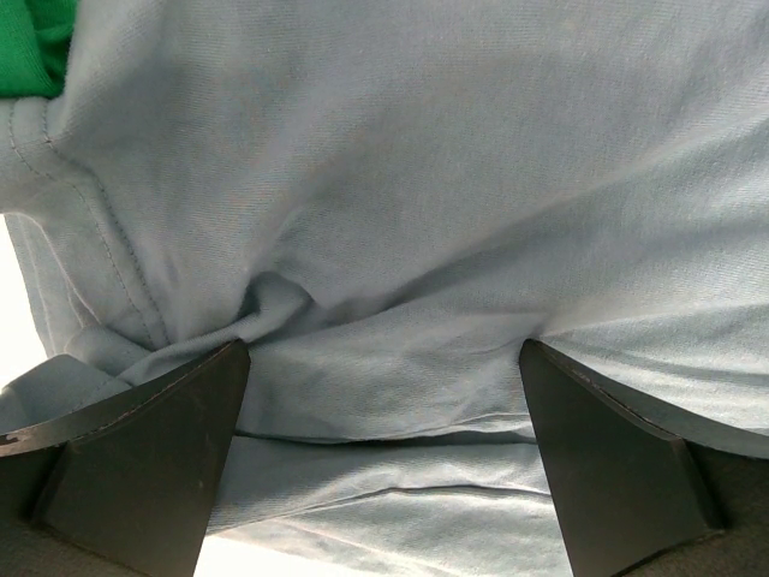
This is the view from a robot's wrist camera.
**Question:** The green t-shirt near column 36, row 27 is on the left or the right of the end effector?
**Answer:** left

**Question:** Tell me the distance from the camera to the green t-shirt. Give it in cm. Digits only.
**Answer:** 10.8

